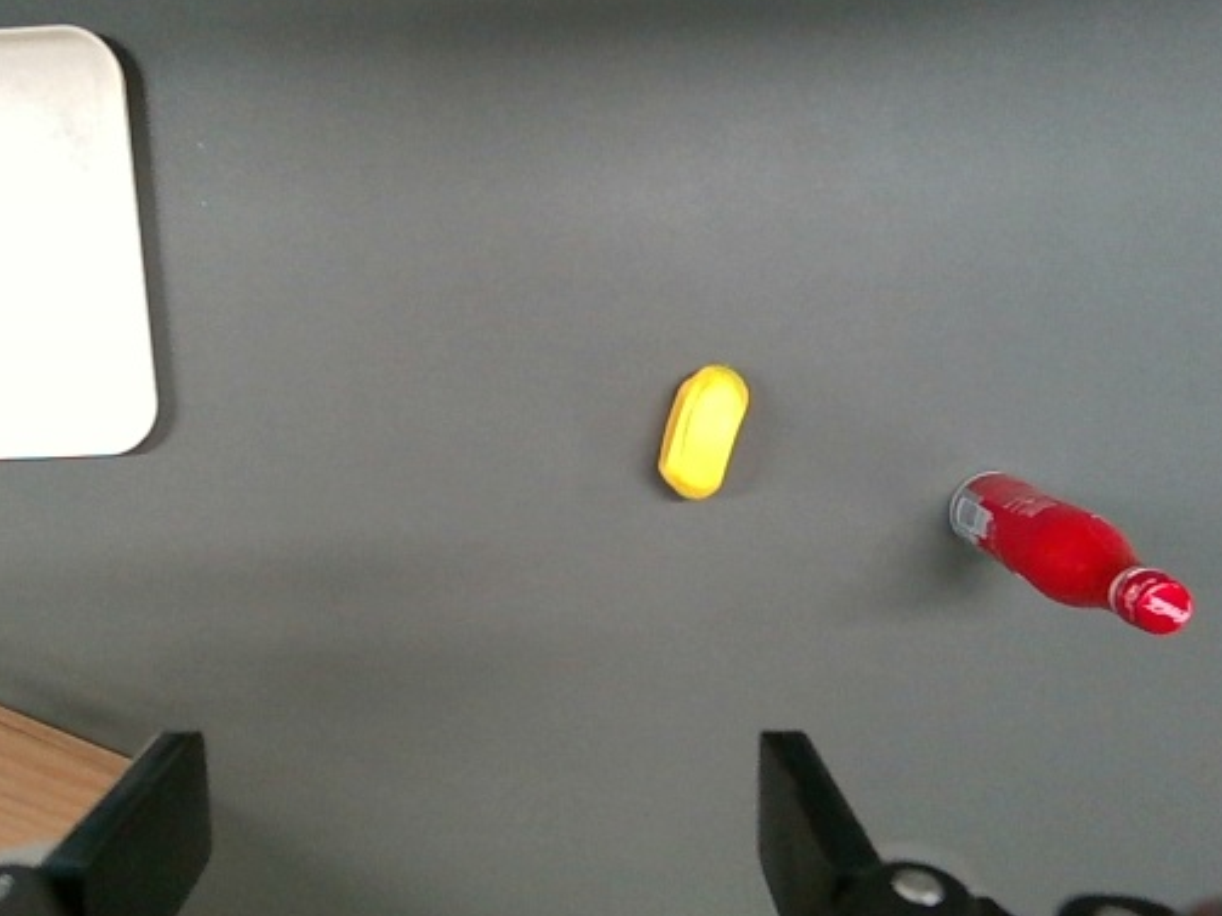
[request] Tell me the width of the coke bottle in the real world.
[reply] Roughly 4.8 centimetres.
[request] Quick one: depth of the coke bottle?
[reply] The depth is 48.2 centimetres.
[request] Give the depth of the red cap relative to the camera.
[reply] It's about 43.2 centimetres away.
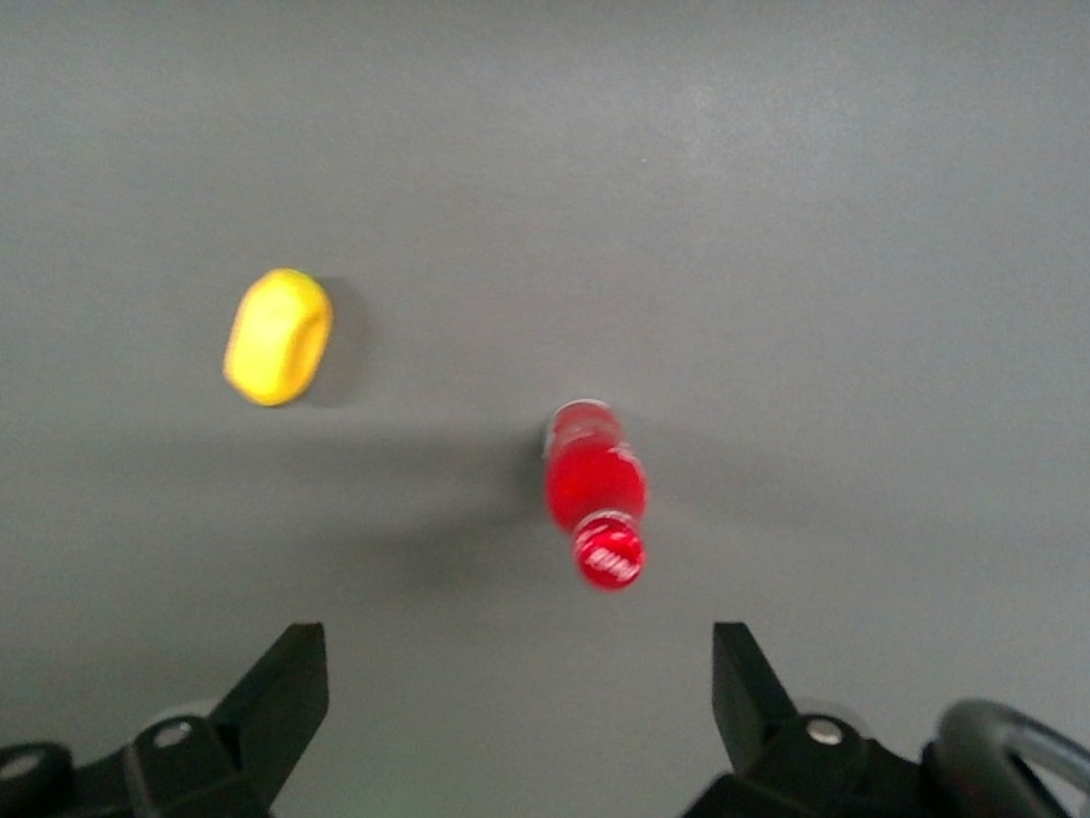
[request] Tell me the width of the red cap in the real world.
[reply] Roughly 2.6 centimetres.
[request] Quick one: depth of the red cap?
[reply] The depth is 24.5 centimetres.
